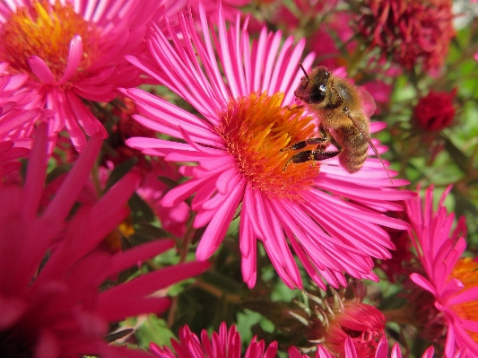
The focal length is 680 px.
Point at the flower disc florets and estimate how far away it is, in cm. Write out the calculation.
Pixel: (266, 142)
Edges: (241, 97), (299, 199)
Size in pixels = √((299 - 241)² + (199 - 97)²) = 117 px
Real size ≈ 1.3 cm
Depth = focal length × real size / size in pixels = 680 × 1.3 / 117 = 7.6 cm
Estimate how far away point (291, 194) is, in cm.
7.6
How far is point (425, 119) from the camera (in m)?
0.101
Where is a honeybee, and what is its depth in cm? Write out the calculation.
Pixel: (334, 120)
Edges: (317, 66), (351, 172)
Size in pixels = √((351 - 317)² + (172 - 66)²) = 111 px
Real size ≈ 1.2 cm
Depth = focal length × real size / size in pixels = 680 × 1.2 / 111 = 7.4 cm
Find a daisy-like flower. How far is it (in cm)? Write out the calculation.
Pixel: (258, 155)
Edges: (153, 29), (374, 279)
Size in pixels = √((374 - 153)² + (279 - 29)²) = 334 px
Real size ≈ 3.6 cm
Depth = focal length × real size / size in pixels = 680 × 3.6 / 334 = 7.3 cm
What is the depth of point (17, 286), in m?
0.050
